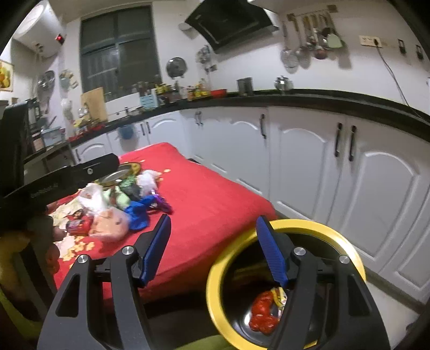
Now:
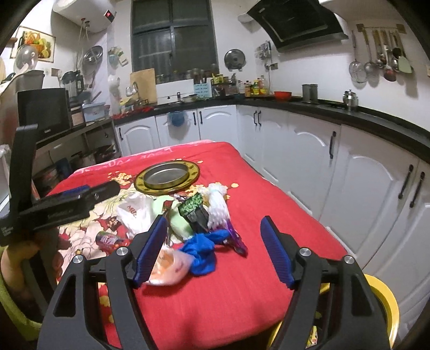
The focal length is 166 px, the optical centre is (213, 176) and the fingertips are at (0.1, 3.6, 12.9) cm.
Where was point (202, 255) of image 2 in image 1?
[136, 213]
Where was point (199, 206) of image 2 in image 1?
[133, 183]
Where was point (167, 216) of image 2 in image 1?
[113, 196]
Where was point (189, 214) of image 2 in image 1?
[126, 189]
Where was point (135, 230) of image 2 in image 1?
[90, 207]
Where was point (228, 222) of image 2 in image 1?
[155, 191]
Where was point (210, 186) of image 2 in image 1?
[144, 171]
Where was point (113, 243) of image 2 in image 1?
[78, 224]
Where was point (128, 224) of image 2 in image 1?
[86, 205]
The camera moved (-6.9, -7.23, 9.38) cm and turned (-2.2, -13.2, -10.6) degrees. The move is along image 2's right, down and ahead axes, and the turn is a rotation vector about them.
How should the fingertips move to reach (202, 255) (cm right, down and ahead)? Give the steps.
Match in image 1: (136, 213)
Lens distortion: too large to triangulate
Estimated depth ≈ 21.0 cm
Right of the camera ≈ -1.5 cm
Down from the camera ≈ 10.9 cm
Offset = (right, down, depth) - fingertips = (-1.5, 10.9, 21.0) - (0.1, 3.6, 12.9) = (-1.6, 7.3, 8.1) cm
Between the fingers? no
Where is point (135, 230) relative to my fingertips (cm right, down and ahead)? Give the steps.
Match in image 1: (90, 207)
Lens distortion: too large to triangulate
Estimated depth ≈ 22.6 cm
Right of the camera ≈ -12.2 cm
Down from the camera ≈ 8.4 cm
Offset = (right, down, depth) - fingertips = (-12.2, 8.4, 22.6) - (0.1, 3.6, 12.9) = (-12.3, 4.8, 9.7) cm
Between the fingers? no
